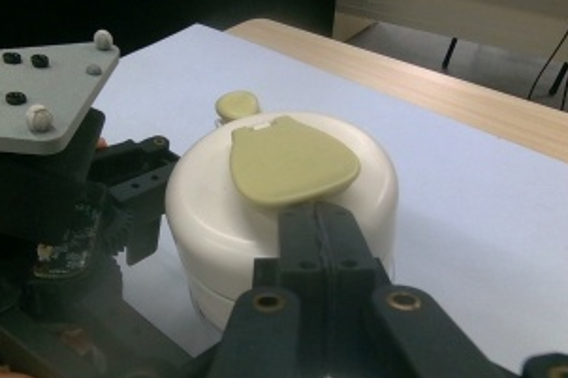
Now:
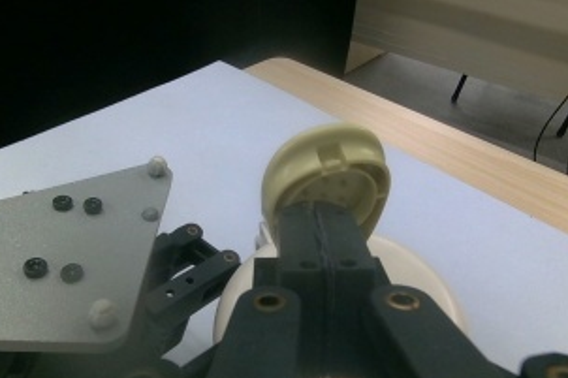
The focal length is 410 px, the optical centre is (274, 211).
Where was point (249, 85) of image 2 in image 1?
[228, 44]
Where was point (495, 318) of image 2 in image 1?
[465, 226]
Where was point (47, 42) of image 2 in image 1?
[30, 20]
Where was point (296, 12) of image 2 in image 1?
out of view
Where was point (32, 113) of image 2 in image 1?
hidden
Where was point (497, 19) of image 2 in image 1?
out of view
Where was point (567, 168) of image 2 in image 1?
hidden
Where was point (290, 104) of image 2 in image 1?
[269, 57]
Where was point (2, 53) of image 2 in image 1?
out of view
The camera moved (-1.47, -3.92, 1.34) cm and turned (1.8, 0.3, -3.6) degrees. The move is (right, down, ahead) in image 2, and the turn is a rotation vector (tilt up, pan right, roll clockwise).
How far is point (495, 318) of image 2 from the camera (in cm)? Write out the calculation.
Match in image 1: (465, 226)
Lens distortion: small
Without the rotation = (465, 226) rotated by (-1.8, -0.3, 3.6) degrees = (461, 251)
Parallax in y = 251 − 318 = -67 px
Pixels from centre = 251 − 211 = 40 px
Depth = (focal length × move down − pixels from centre × move ahead) ÷ parallax = (410 × (-3.92) − 40 × 1.34) ÷ (-67) = (-1607.2 − 53.6) ÷ (-67) = -1660.8 ÷ (-67) = 24.8 cm
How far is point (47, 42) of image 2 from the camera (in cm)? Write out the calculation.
Match in image 1: (30, 20)
Lens distortion: small
Without the rotation = (30, 20) rotated by (-1.8, -0.3, 3.6) degrees = (43, 20)
Parallax in y = 20 − 42 = -22 px
Pixels from centre = 20 − 211 = -191 px
Depth = (focal length × move down − pixels from centre × move ahead) ÷ parallax = (410 × (-3.92) − (-191) × 1.34) ÷ (-22) = (-1607.2 − (-255.94)) ÷ (-22) = -1351.26 ÷ (-22) = 61.4 cm
